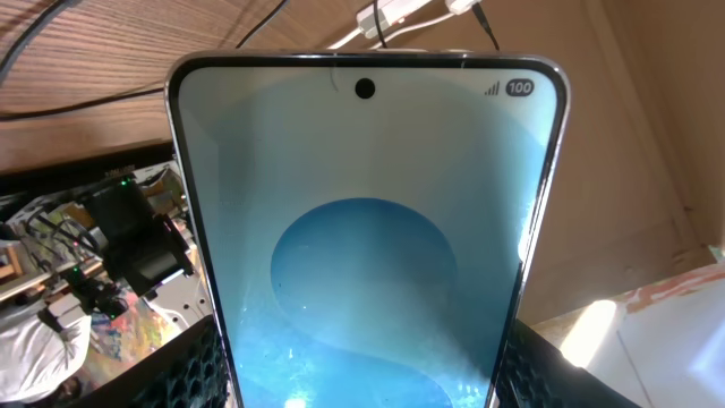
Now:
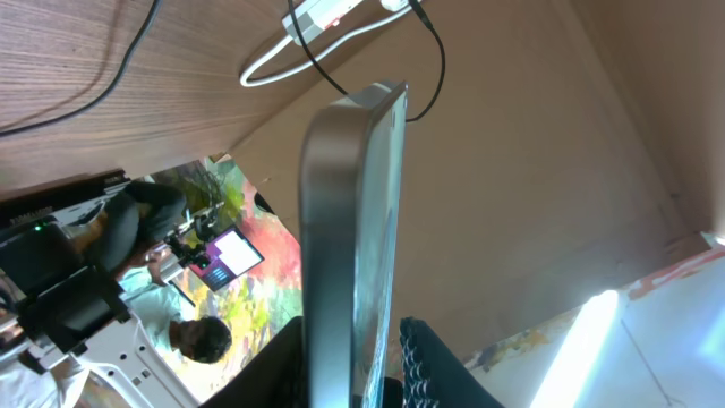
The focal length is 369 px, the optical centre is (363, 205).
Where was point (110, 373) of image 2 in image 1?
[174, 319]
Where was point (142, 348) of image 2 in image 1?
[202, 301]
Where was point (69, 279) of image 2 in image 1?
[145, 232]
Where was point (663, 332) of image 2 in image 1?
[657, 346]
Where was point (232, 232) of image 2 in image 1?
hidden
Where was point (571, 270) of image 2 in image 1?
[581, 271]
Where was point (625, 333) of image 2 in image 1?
[620, 343]
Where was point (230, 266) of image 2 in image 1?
hidden
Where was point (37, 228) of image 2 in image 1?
[123, 183]
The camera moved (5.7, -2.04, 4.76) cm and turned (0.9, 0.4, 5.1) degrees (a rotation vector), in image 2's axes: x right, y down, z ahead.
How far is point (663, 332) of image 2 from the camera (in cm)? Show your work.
Same point in image 1: (657, 346)
Lens distortion: small
Without the rotation = (657, 346) rotated by (-0.9, -0.4, -5.1) degrees = (666, 325)
Shift in y = 325 - 332 = -7 px, too small to triangulate
Depth ~ 210.7 cm
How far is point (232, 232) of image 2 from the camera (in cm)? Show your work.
Same point in image 1: hidden, so can't triangulate
Depth ~ 253.1 cm
